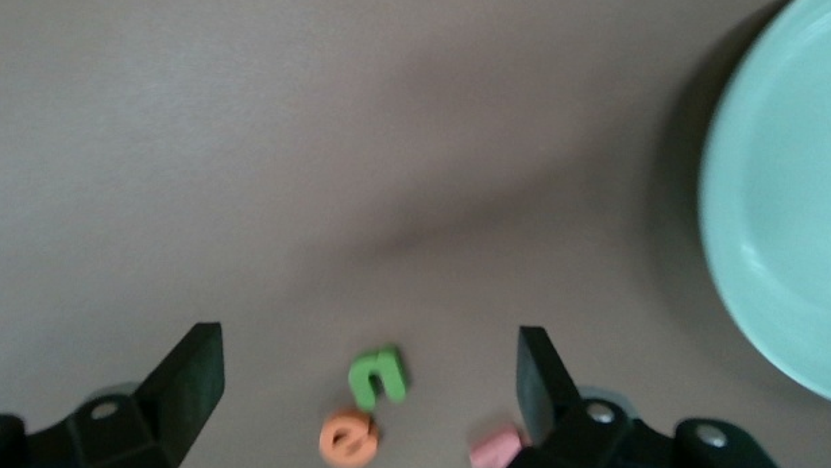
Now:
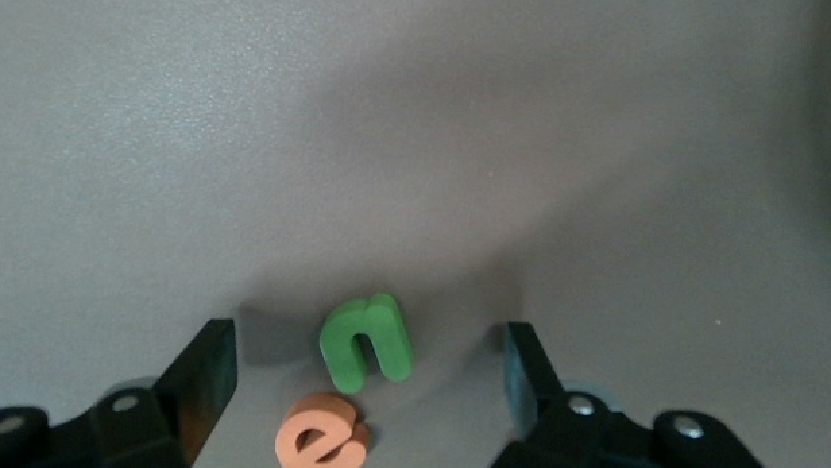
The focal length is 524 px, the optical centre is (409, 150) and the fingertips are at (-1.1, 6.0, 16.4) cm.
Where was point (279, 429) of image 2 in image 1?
[321, 431]
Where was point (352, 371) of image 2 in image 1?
[368, 396]
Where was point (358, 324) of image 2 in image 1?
[372, 366]
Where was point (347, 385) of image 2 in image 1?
[365, 404]
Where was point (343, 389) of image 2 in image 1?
[362, 406]
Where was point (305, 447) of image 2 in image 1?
[338, 441]
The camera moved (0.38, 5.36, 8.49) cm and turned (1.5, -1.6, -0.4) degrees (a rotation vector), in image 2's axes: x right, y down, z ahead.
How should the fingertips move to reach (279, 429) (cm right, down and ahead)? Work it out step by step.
In image 1: (321, 431)
Lens distortion: small
With the camera's turn undone = (321, 431) rotated by (-1.5, 1.6, 0.4) degrees = (333, 447)
Disparity in x = 333 − 279 = 54 px
Pixels from centre = 333 − 409 = -76 px
Depth = (focal length × move right − pixels from centre × move ahead) / disparity = (524 × 0.38 − (-76) × 8.49) / 54 = (199.12 − (-645.24)) / 54 = 844.36 / 54 = 15.6 cm
Right of the camera = (x − centre x) × depth / focal length = (279 − 409) × 15.6 / 524 = -3.9 cm
Down from the camera = (y − centre y) × depth / focal length = (429 − 150) × 15.6 / 524 = 8.3 cm
Offset = (right, down, depth) − fingertips = (-3.9, 8.3, 15.6) − (-1.1, 6.0, 16.4) = (-2.8, 2.3, -0.8) cm
Between the fingers? no
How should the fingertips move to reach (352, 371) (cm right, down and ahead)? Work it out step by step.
In image 1: (368, 396)
Lens distortion: small
With the camera's turn undone = (368, 396) rotated by (-1.5, 1.6, 0.4) degrees = (380, 412)
Disparity in y = 412 − 371 = 41 px
Pixels from centre = 412 − 150 = 262 px
Depth = (focal length × move down − pixels from centre × move ahead) / disparity = (524 × 5.36 − 262 × 8.49) / 41 = (2808.64 − 2224.38) / 41 = 584.26 / 41 = 14.3 cm
Right of the camera = (x − centre x) × depth / focal length = (352 − 409) × 14.3 / 524 = -1.6 cm
Down from the camera = (y − centre y) × depth / focal length = (371 − 150) × 14.3 / 524 = 6.0 cm
Offset = (right, down, depth) − fingertips = (-1.6, 6.0, 14.3) − (-1.1, 6.0, 16.4) = (-0.5, 0.0, -2.1) cm
Between the fingers? yes
